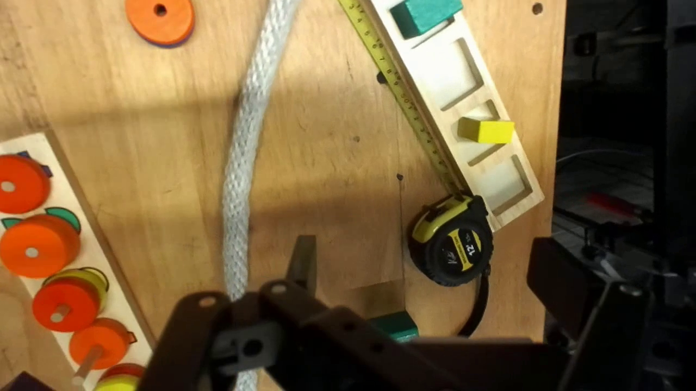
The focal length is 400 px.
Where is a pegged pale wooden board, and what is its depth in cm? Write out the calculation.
Location: (60, 190)
Opposite edges: (26, 288), (103, 247)
Size in the image = sqrt((103 - 26)^2 + (288 - 247)^2) = 87 px
Physical size: about 5.6 cm
Distance = focal length * physical size / size in the image = 400 * 5.6 / 87 = 25.7 cm
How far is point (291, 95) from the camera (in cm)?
27.6
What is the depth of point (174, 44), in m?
0.244
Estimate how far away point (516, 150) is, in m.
0.312
